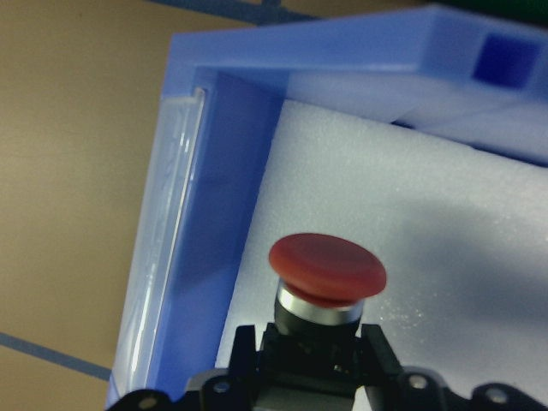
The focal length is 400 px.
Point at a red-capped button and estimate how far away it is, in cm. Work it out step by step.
Location: (328, 270)
Opposite edges: (269, 258), (385, 284)
Span in pixels = sqrt((385 - 269)^2 + (284 - 258)^2) = 119 px
Physical span ≈ 4.2 cm
Depth = focal length * physical span / span in pixels = 400 * 4.2 / 119 = 14.1 cm
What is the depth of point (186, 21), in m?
0.219
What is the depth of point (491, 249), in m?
0.191
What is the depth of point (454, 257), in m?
0.194
